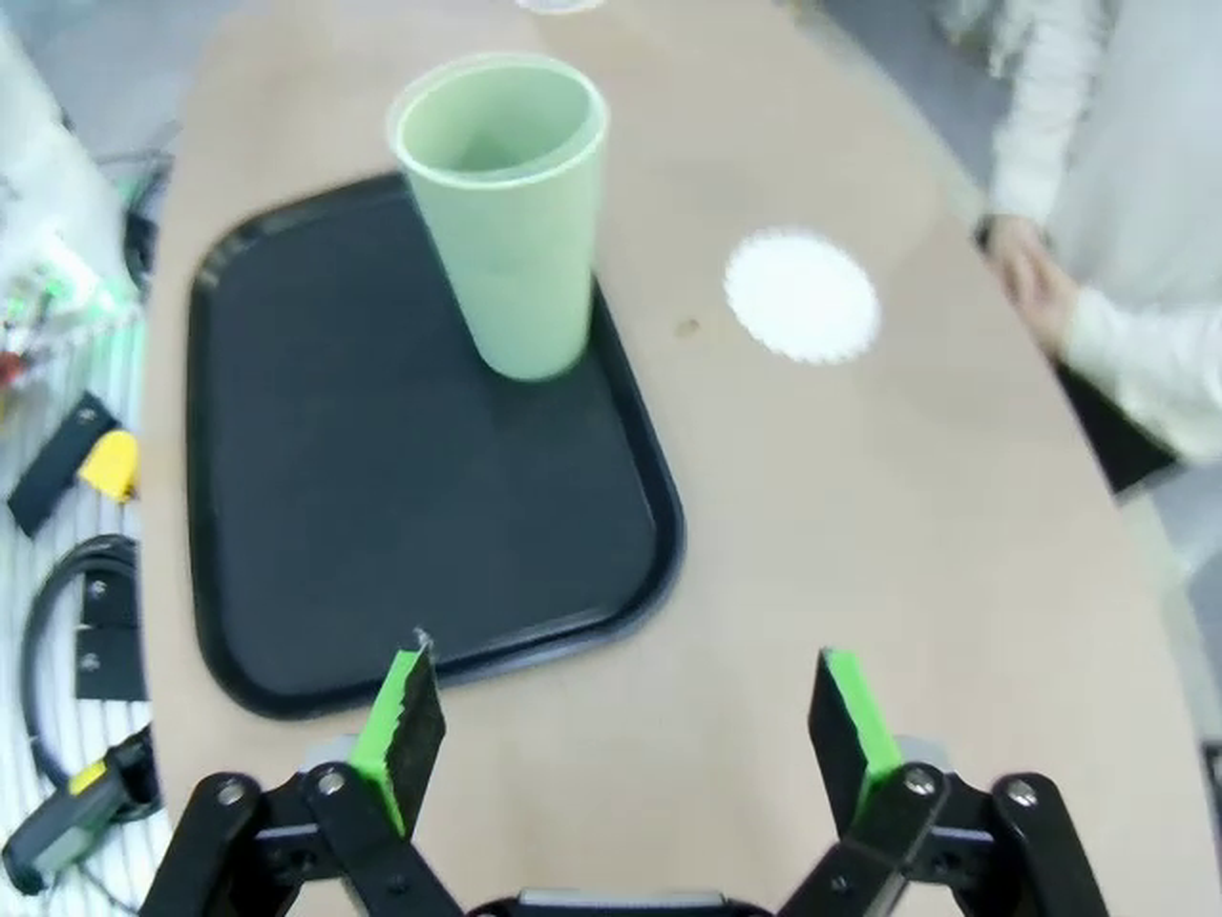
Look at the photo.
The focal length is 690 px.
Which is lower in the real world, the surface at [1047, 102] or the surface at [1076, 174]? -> the surface at [1076, 174]
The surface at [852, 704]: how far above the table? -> approx. 0.220 metres
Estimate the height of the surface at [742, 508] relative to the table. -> approx. 0.000 metres
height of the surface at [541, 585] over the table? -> approx. 0.000 metres
